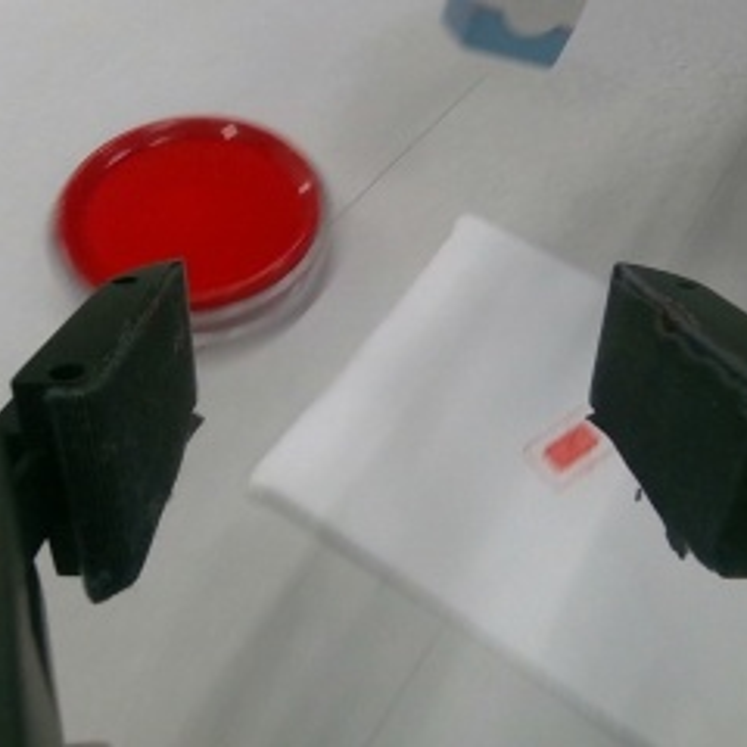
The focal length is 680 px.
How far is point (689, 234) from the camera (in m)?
0.21
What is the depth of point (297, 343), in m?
0.19
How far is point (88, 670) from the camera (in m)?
0.14
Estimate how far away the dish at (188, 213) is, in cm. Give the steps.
Physical size: about 7.6 cm
Edges: (86, 163), (312, 275)
Size in the image = sqrt((312 - 86)^2 + (275 - 163)^2) = 252 px
Depth = focal length * physical size / size in the image = 680 * 7.6 / 252 = 20.5 cm
